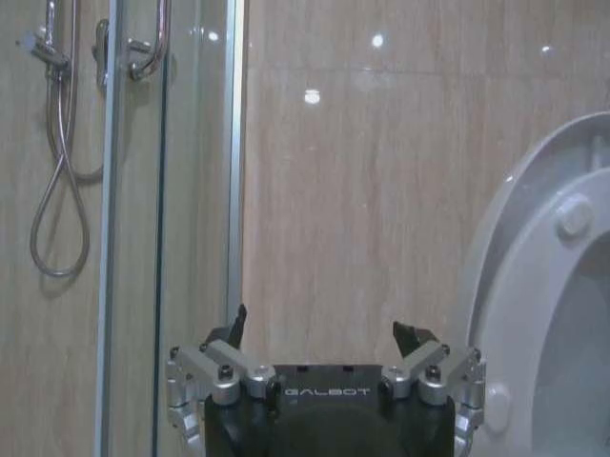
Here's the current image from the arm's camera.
Is it more than 20 in from the camera to the spot at pixel (249,137)? Answer: Yes.
Measure the straight-line distance from the spot at pixel (267,23) to the spot at pixel (397,149). Answer: 17.8 in.
Give me the depth of the spot at pixel (164,282). Answer: 16.9 in.
Estimate how far the spot at pixel (43,383) lies from the spot at pixel (249,137) in the physical scene. Answer: 28.2 in.
